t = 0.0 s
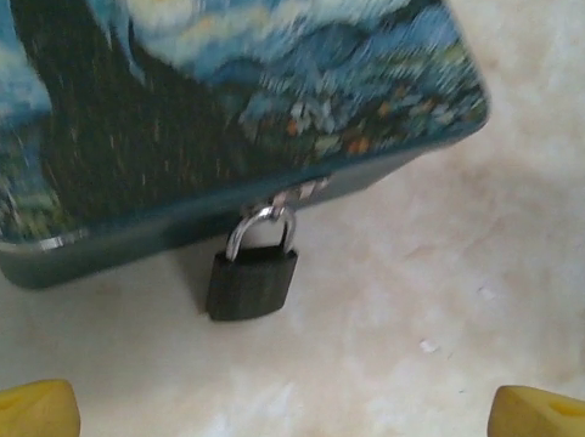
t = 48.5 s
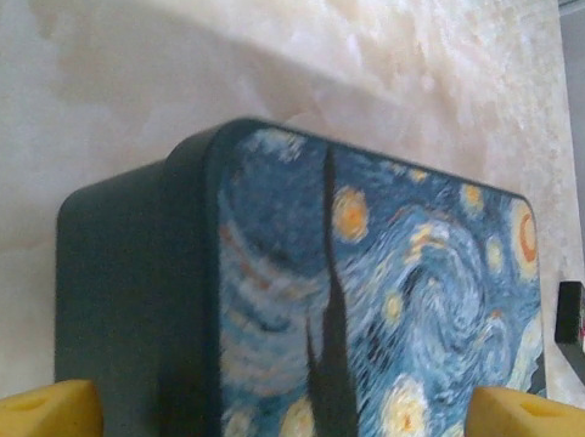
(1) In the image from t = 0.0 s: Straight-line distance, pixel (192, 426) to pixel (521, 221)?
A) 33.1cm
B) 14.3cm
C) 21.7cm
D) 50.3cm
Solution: C
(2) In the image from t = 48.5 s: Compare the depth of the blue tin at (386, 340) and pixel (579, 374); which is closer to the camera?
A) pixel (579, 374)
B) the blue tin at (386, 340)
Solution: B
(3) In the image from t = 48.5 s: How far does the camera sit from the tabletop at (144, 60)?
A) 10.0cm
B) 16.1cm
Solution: B
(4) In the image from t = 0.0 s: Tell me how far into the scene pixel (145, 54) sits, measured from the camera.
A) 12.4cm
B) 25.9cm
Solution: A
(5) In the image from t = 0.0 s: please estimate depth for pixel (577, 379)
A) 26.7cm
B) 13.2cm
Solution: A
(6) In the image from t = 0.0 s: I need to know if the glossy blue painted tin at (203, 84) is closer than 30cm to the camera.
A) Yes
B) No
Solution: A
